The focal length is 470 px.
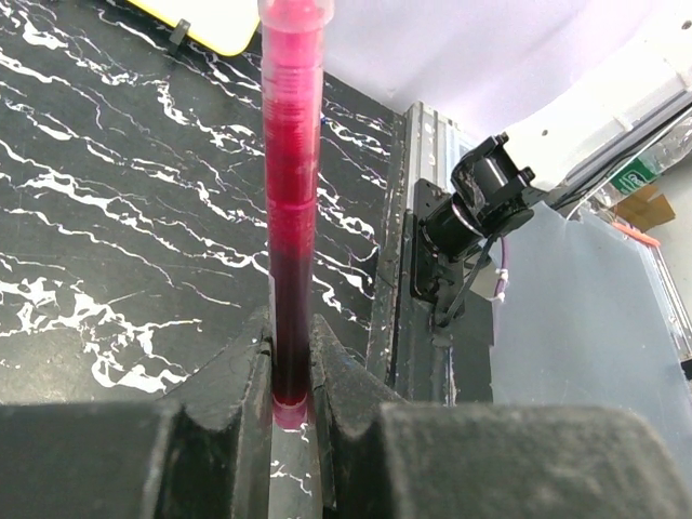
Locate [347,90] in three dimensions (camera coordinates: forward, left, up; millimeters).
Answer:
(696, -1, 250)

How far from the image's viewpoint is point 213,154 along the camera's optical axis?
0.481 metres

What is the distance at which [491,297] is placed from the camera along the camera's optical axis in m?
0.593

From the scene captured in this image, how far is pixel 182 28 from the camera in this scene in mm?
515

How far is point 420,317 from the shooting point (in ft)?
1.675

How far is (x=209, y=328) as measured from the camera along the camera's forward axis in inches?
14.62

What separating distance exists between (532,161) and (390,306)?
19.7 centimetres

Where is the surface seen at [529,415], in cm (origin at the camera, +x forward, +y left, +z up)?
(3.5, -1.3, -1.1)

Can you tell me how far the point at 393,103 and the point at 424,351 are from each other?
44.9 centimetres

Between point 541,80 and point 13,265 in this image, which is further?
point 541,80

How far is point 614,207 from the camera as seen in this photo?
947 mm

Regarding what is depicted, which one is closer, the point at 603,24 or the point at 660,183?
the point at 603,24

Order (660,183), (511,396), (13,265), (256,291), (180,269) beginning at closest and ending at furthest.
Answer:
1. (13,265)
2. (180,269)
3. (256,291)
4. (511,396)
5. (660,183)

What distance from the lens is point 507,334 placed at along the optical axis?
57.3cm

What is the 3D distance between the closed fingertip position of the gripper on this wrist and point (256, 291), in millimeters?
274

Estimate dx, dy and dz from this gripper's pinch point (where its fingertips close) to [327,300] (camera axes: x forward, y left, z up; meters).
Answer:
(0.306, 0.001, -0.020)

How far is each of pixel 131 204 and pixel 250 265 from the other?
0.118m

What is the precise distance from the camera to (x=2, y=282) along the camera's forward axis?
30.3 cm

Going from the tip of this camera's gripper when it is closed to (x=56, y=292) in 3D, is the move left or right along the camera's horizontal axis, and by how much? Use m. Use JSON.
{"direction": "left", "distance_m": 0.193}

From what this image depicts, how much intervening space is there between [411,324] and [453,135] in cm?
40.6

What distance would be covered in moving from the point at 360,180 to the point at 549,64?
35.7 cm

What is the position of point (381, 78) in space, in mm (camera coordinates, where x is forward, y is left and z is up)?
(739, -53, 282)

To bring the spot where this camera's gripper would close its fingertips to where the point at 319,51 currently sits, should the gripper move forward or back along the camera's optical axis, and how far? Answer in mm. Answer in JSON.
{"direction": "back", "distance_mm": 73}

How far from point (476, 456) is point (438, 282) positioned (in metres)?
0.519

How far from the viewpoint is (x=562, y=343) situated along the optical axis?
2.050 feet

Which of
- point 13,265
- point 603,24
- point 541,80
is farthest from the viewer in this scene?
point 541,80

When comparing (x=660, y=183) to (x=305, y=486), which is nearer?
(x=305, y=486)
